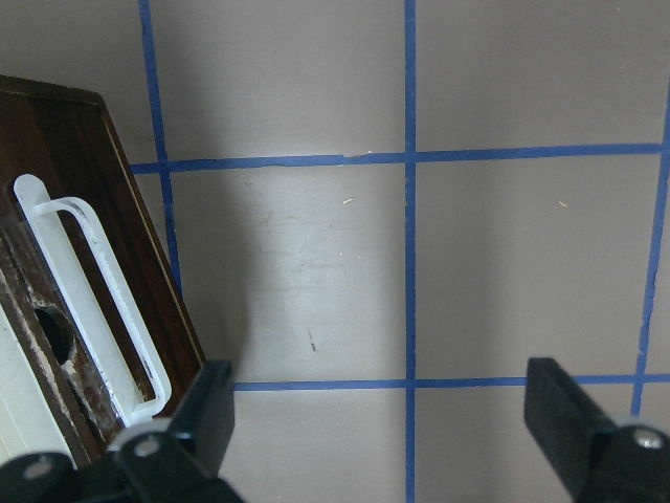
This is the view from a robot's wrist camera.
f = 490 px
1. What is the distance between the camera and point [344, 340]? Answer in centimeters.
It's 50.8 cm away.
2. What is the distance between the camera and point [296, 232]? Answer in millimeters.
Somewhere near 482 mm.
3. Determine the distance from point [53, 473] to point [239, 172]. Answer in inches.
Around 15.7 in, point to point.
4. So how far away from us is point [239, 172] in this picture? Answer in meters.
It's 0.470 m away.
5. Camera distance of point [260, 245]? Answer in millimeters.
About 486 mm.
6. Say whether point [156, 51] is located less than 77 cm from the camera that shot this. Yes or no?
Yes
